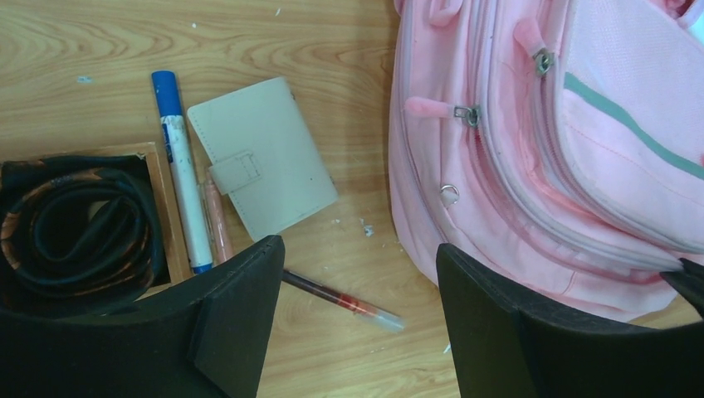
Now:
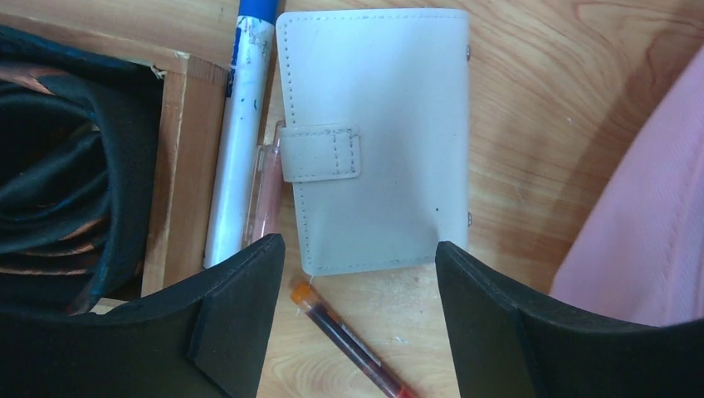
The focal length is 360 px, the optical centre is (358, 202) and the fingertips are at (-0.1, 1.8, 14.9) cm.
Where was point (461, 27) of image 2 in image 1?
[284, 85]
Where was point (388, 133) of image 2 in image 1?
[268, 148]
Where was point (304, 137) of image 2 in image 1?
[225, 166]
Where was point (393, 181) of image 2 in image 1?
[282, 172]
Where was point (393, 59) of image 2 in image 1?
[255, 111]
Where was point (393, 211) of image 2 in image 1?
[288, 188]
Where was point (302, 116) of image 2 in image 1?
[219, 155]
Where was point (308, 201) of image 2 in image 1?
[240, 200]
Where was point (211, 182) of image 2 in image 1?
[178, 213]
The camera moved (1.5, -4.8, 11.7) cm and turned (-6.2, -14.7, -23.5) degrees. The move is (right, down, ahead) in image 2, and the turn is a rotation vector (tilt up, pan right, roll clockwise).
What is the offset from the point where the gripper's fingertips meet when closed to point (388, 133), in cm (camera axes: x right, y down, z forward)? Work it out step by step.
In image 1: (268, 148)
Lens distortion: small
Corrected for the turn = (268, 148) rotated by (6.2, 14.7, 23.5) degrees = (395, 97)
Parallax in y = 97 - 133 = -36 px
Pixels from centre = 97 - 202 = -105 px
Depth = (focal length * move down - pixels from centre * move ahead) / parallax = (360 * (-4.8) - (-105) * 11.7) / (-36) = (-1728 - (-1228.5)) / (-36) = -499.5 / (-36) = 13.9 cm
Right of the camera = (x - centre x) * depth / focal length = (388 - 358) * 13.9 / 360 = 1.2 cm
Down from the camera = (y - centre y) * depth / focal length = (133 - 202) * 13.9 / 360 = -2.7 cm
From the fingertips = (right, down, depth) - fingertips = (1.2, -2.7, 13.9) - (-0.1, 1.8, 14.9) = (1.3, -4.5, -1.0) cm
Between the fingers? no
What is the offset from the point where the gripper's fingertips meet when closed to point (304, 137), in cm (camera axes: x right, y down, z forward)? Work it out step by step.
In image 1: (225, 166)
Lens distortion: small
Corrected for the turn = (225, 166) rotated by (6.2, 14.7, 23.5) degrees = (351, 99)
Parallax in x = 351 - 304 = 47 px
Pixels from centre = 351 - 358 = -7 px
Depth = (focal length * move right - pixels from centre * move ahead) / parallax = (360 * 1.5 - (-7) * 11.7) / 47 = (540 - (-81.9)) / 47 = 621.9 / 47 = 13.2 cm
Right of the camera = (x - centre x) * depth / focal length = (304 - 358) * 13.2 / 360 = -2.0 cm
Down from the camera = (y - centre y) * depth / focal length = (137 - 202) * 13.2 / 360 = -2.4 cm
From the fingertips = (right, down, depth) - fingertips = (-2.0, -2.4, 13.2) - (-0.1, 1.8, 14.9) = (-1.9, -4.2, -1.7) cm
Between the fingers? no
